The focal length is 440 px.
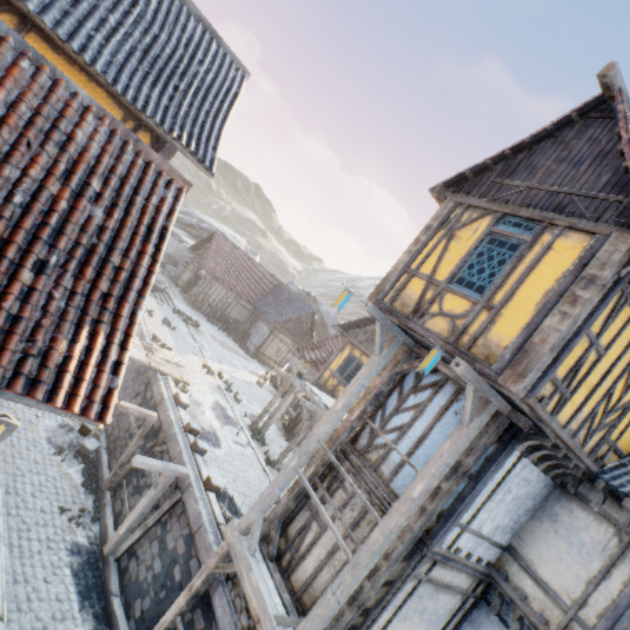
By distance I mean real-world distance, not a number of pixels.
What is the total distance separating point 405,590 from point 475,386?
4176mm

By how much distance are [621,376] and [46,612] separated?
1303cm

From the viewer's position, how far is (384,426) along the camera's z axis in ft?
33.9

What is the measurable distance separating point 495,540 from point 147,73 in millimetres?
12244

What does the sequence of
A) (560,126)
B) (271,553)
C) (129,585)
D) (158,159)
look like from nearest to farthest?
(158,159) < (560,126) < (271,553) < (129,585)

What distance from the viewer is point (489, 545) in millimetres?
9420

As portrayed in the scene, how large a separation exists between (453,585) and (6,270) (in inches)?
382

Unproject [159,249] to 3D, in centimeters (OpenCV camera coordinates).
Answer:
(-232, -99, 649)

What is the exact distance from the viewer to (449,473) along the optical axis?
8400mm

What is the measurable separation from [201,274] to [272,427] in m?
18.0

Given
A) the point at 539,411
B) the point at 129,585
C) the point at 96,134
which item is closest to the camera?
the point at 96,134

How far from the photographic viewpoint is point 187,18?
408 inches

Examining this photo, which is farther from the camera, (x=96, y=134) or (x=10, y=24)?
(x=10, y=24)

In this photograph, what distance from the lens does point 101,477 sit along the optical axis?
15.3 metres

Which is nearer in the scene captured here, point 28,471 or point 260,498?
point 260,498

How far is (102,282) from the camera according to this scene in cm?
567

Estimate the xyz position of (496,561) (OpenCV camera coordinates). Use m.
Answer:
(3.83, 5.18, 9.76)

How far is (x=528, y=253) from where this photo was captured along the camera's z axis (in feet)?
25.7

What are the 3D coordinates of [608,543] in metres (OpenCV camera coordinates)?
(5.46, 4.23, 8.62)

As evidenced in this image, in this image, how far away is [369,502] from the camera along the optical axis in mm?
9569

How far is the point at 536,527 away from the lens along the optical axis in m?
9.58

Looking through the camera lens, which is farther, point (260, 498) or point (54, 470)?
point (54, 470)

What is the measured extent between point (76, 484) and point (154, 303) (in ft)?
47.9
